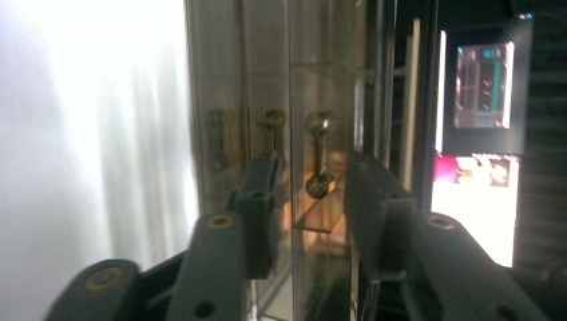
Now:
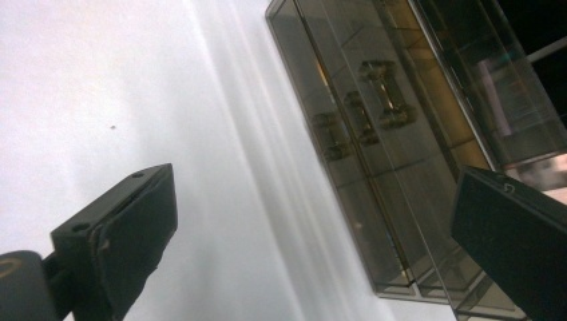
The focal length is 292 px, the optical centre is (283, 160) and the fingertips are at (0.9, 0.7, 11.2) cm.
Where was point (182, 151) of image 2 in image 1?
out of view
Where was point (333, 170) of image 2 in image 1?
[207, 177]
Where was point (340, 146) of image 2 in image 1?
[225, 155]
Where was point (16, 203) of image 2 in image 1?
out of view
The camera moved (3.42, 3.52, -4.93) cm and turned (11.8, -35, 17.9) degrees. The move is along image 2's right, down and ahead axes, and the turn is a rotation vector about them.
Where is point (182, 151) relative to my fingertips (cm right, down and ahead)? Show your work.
In image 1: out of view, so can't triangulate
Depth by eye ≈ 17.1 cm
Right of the camera = (x − centre x) × depth ÷ focal length = (182 − 283) × 17.1 ÷ 292 = -5.9 cm
Down from the camera = (y − centre y) × depth ÷ focal length = (151 − 160) × 17.1 ÷ 292 = -0.5 cm
From the fingertips = (right, down, depth) − fingertips = (-5.9, -0.5, 17.1) − (0.9, 0.7, 11.2) = (-6.8, -1.2, 5.9) cm
Between the fingers? no
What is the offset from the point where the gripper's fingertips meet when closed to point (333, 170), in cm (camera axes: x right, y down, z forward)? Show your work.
In image 1: (207, 177)
Lens distortion: small
Corrected for the turn = (207, 177) rotated by (-11.8, 35, -17.9) degrees = (410, 237)
Shift in x = 410 − 333 = 77 px
Pixels from centre = 410 − 283 = 127 px
Depth = (focal length × move right − pixels from centre × move ahead) ÷ shift = (292 × 3.42 − 127 × (-4.93)) ÷ 77 = (998.64 − (-626.11)) ÷ 77 = 1624.75 ÷ 77 = 21.1 cm
Right of the camera = (x − centre x) × depth ÷ focal length = (333 − 283) × 21.1 ÷ 292 = 3.6 cm
Down from the camera = (y − centre y) × depth ÷ focal length = (170 − 160) × 21.1 ÷ 292 = 0.7 cm
From the fingertips = (right, down, depth) − fingertips = (3.6, 0.7, 21.1) − (0.9, 0.7, 11.2) = (2.7, 0.0, 9.9) cm
Between the fingers? no
